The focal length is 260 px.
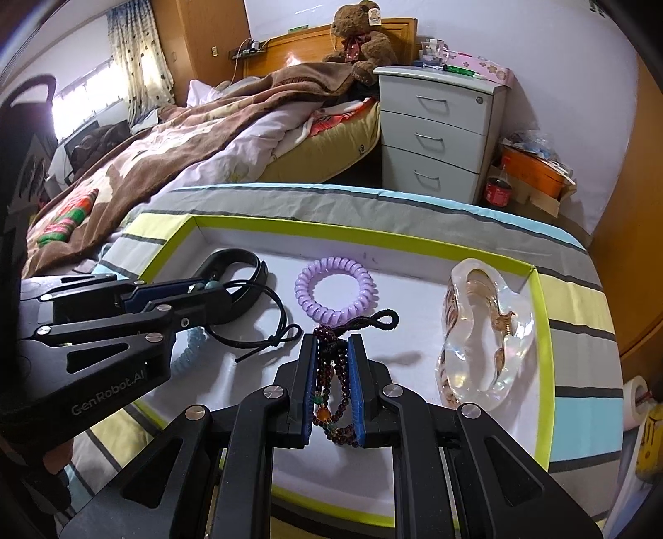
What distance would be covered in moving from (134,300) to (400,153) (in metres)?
0.932

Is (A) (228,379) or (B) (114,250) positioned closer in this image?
(A) (228,379)

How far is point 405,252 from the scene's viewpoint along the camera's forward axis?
0.160 metres

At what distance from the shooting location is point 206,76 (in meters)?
1.302

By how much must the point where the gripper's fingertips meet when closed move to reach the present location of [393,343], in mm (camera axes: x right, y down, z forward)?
(36, 1, 14)

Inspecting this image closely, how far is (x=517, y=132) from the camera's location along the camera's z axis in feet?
2.374

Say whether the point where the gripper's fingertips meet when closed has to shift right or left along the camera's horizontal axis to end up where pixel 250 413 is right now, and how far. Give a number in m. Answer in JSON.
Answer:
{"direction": "left", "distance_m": 0.025}

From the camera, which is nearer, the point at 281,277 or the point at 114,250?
the point at 281,277

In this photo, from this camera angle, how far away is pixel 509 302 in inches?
4.40

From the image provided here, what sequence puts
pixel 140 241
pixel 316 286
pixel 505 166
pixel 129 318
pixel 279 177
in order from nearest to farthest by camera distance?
pixel 129 318, pixel 316 286, pixel 140 241, pixel 279 177, pixel 505 166

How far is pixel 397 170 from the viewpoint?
0.889 m

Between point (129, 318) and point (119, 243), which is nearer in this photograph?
point (129, 318)

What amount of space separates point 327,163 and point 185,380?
0.755 metres

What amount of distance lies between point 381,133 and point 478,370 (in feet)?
2.988

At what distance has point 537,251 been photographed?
0.173 meters

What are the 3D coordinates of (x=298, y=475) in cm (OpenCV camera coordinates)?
(-1.6, 10.0, 10.0)

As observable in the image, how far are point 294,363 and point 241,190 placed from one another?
0.245m

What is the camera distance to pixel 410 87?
0.610 metres

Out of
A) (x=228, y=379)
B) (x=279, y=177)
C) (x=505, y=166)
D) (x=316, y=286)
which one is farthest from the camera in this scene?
(x=505, y=166)

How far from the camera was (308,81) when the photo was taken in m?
0.719

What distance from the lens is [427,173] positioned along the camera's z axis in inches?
31.99

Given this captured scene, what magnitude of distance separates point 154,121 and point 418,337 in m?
2.585

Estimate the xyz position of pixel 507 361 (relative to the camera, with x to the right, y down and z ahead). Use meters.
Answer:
(0.083, 0.039, 0.093)

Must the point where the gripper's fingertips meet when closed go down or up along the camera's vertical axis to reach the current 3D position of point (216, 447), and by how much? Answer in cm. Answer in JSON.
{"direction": "down", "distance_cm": 1.7}

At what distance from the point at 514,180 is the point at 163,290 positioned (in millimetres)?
1060

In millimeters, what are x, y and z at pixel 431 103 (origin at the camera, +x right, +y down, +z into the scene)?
(315, -544, 610)

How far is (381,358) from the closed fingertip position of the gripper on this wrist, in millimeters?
31
